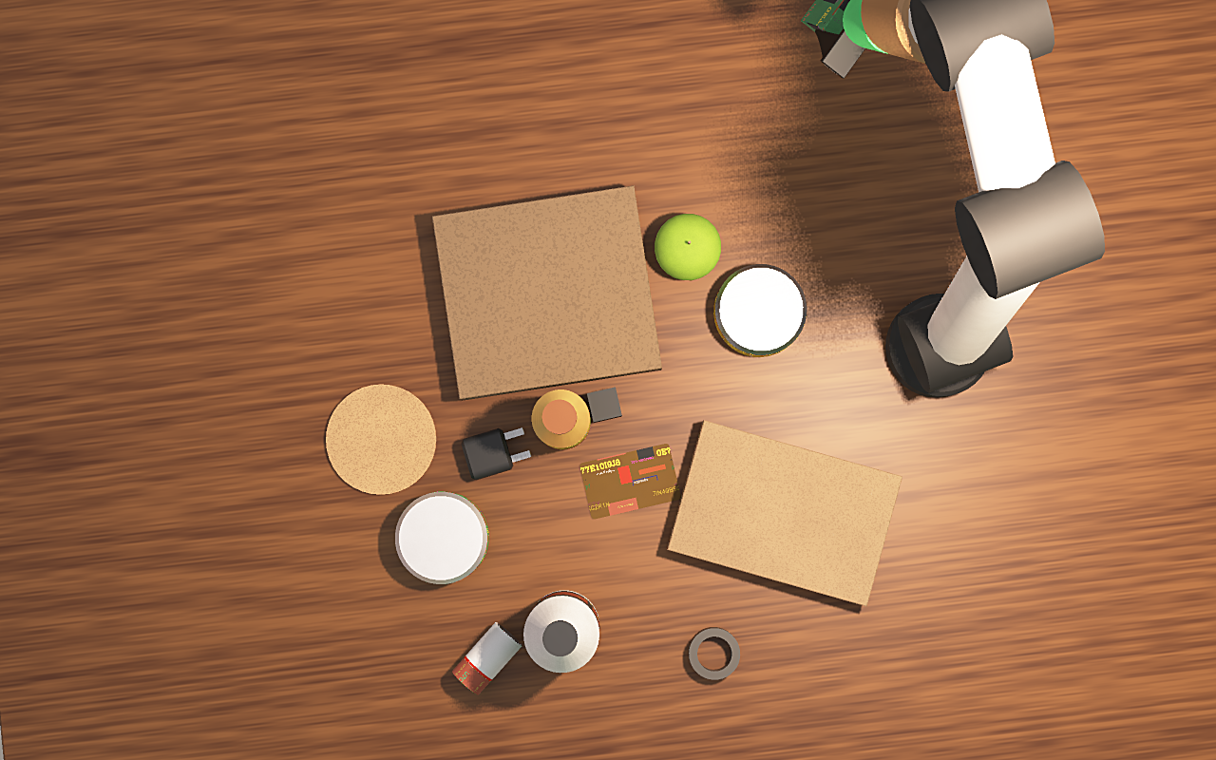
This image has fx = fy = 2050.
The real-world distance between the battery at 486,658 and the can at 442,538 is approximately 0.12 m.
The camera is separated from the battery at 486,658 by 1.88 m.
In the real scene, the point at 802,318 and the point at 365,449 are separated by 0.42 m, point to point.
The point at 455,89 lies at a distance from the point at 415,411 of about 0.31 m.
